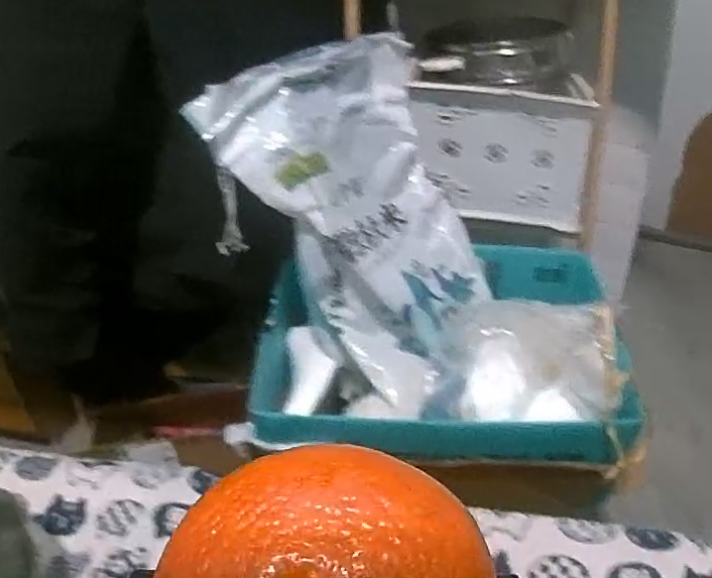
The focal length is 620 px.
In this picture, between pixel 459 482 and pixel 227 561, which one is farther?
pixel 459 482

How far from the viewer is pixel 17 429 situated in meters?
0.90

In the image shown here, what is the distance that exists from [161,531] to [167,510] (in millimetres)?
17

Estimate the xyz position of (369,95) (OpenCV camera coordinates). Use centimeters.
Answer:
(1.4, -18.9, 58.5)

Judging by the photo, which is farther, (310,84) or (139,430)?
(139,430)

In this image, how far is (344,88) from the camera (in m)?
0.57

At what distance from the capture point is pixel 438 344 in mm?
565

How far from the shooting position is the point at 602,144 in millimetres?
664

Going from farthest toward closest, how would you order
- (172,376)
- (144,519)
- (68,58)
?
(172,376) > (68,58) > (144,519)

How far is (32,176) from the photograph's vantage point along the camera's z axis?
518mm

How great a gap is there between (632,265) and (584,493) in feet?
3.47

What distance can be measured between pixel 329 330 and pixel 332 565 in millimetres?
508

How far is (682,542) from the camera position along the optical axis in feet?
1.17

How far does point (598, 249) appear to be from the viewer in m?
1.12

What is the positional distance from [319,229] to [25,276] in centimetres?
30.4

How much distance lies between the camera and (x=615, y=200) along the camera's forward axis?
105.2cm

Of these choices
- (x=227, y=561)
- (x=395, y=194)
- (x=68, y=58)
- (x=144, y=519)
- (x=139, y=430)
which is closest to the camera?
(x=227, y=561)

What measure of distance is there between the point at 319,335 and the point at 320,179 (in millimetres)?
172

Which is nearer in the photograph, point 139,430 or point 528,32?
point 528,32

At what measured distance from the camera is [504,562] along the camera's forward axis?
360 mm

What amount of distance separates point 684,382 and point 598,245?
31.5 centimetres

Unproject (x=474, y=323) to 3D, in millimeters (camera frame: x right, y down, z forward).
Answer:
(105, 28, 546)

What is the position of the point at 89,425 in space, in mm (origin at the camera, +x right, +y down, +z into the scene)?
(-445, 213, 953)
